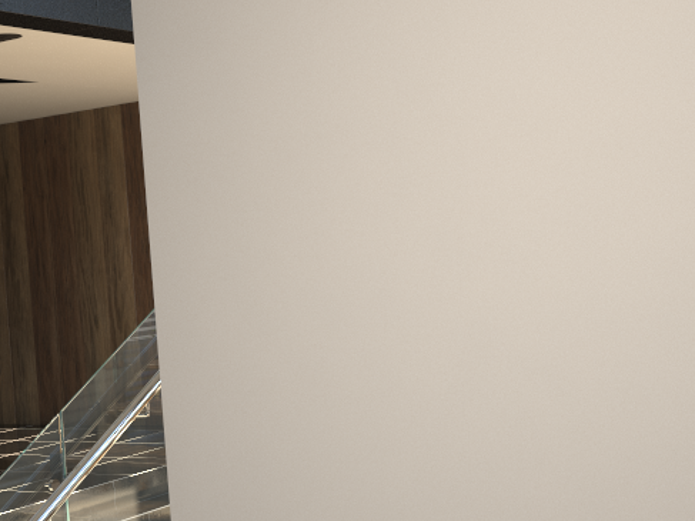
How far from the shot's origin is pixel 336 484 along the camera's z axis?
1.97 ft

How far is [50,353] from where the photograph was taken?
11.1 m

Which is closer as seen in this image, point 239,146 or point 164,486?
point 239,146

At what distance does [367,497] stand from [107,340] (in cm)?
1038

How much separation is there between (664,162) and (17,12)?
6.35 meters

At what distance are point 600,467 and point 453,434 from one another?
7 cm

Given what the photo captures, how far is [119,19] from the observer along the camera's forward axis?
7.12m

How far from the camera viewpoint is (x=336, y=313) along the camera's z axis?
0.60 m

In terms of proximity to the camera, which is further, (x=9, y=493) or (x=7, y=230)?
(x=7, y=230)

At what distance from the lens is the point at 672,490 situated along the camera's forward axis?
1.69 feet

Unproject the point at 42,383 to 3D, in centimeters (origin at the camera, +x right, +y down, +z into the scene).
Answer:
(-269, 108, 1118)

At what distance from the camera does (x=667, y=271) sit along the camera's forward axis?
1.68 feet

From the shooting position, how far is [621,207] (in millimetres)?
520

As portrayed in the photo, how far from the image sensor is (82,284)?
10.9m

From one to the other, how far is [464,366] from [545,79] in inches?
5.1

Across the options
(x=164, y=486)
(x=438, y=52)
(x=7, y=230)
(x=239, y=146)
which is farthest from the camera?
(x=7, y=230)

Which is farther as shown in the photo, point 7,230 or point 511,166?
point 7,230

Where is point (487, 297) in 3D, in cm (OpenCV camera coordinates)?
(6, 2, 55)

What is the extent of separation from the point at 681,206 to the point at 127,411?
4.07 m

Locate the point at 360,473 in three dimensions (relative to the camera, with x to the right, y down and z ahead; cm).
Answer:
(1, 10, 59)

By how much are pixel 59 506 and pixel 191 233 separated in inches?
145

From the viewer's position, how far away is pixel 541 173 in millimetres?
538

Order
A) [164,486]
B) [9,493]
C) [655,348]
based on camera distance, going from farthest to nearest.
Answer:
1. [164,486]
2. [9,493]
3. [655,348]
